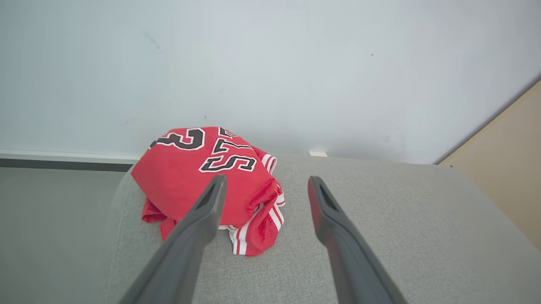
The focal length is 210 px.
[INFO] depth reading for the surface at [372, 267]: 0.062 m.
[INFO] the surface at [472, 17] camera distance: 0.503 m.
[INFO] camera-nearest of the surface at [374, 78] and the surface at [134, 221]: The surface at [134, 221].
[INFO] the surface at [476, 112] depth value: 0.813 m.
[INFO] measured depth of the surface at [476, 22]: 0.517 m.
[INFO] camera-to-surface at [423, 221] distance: 0.409 m.
